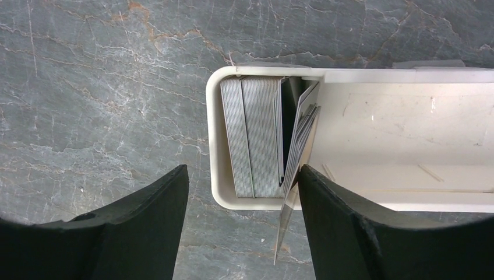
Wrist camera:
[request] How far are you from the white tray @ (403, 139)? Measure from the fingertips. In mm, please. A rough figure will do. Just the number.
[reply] 155
